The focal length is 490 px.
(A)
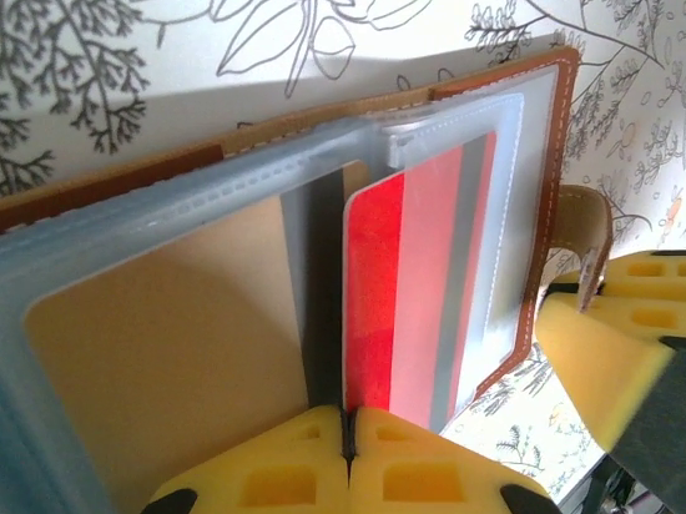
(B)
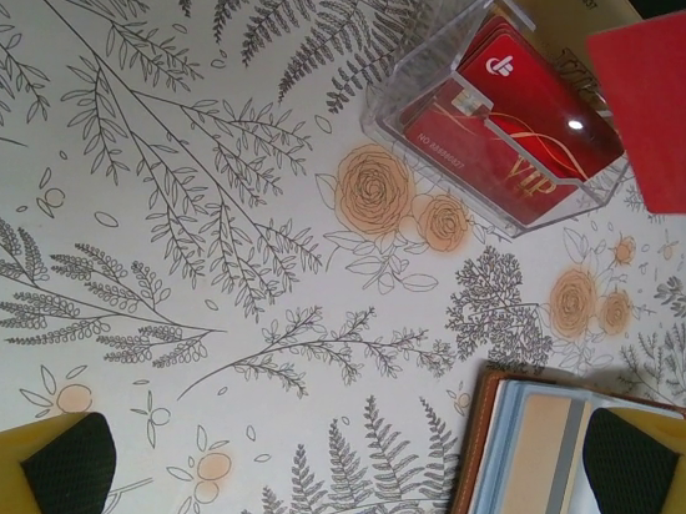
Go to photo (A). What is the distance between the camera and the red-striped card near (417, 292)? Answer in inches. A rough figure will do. The distance between the lens and the red-striped card near (417, 292) is 4 inches.
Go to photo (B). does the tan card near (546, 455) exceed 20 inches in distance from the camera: No.
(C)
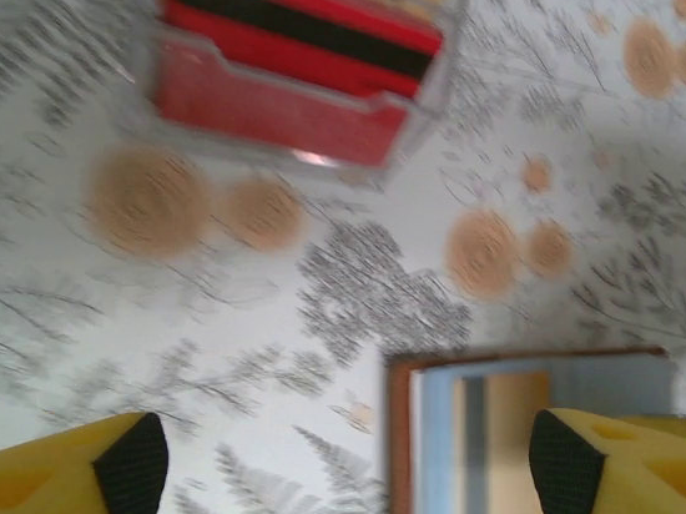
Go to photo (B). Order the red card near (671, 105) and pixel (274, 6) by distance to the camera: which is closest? When the red card near (671, 105) and pixel (274, 6) are compared by distance to the camera, the closer is the red card near (671, 105).
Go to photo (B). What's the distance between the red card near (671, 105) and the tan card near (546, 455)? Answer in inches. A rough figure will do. The straight-line distance between the red card near (671, 105) and the tan card near (546, 455) is 7 inches.
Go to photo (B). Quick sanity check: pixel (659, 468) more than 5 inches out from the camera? No.
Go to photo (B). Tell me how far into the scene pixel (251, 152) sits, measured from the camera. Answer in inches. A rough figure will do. The camera sees pixel (251, 152) at a depth of 7 inches.
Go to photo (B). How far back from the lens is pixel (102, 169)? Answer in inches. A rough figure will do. From the look of it, pixel (102, 169) is 6 inches from the camera.
